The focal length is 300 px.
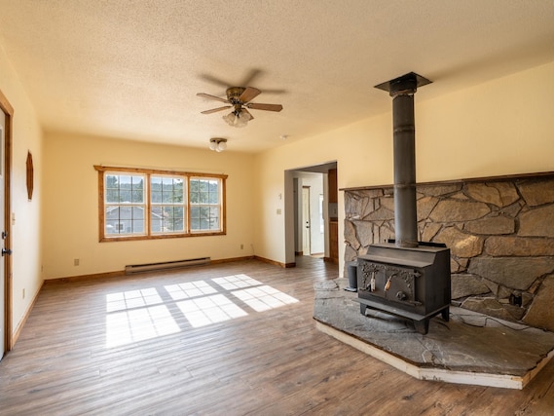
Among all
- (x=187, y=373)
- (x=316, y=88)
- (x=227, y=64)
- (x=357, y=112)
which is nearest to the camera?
(x=187, y=373)

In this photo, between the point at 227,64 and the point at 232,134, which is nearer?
the point at 227,64

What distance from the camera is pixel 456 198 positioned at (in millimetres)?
3421

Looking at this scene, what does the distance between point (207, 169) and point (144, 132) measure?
1780 millimetres

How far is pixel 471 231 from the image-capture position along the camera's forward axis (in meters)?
3.29

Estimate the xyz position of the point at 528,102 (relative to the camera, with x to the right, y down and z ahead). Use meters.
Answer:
(2.42, -1.01, 2.96)

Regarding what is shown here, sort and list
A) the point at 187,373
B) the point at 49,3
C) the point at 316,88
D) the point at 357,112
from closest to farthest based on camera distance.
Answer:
the point at 49,3, the point at 187,373, the point at 316,88, the point at 357,112

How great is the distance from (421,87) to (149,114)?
3.42m

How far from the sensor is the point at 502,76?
3098 mm

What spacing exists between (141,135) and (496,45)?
16.4 feet

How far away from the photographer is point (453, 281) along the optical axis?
342 cm

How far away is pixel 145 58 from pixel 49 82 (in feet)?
4.14

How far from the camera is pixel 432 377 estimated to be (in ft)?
7.35

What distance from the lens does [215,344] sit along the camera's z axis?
2770 mm

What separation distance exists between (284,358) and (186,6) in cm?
274

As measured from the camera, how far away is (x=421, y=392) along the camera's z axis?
6.87 ft

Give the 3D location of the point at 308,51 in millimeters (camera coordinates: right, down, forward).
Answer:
(261, -1329, 2530)

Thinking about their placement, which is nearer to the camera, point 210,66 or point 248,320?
point 210,66

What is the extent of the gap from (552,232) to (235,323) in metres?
3.17

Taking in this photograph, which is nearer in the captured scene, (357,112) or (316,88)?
(316,88)

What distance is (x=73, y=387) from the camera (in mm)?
2075

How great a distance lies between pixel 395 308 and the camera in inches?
111

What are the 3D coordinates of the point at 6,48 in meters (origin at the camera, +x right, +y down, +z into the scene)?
(-2.20, -1.30, 2.33)
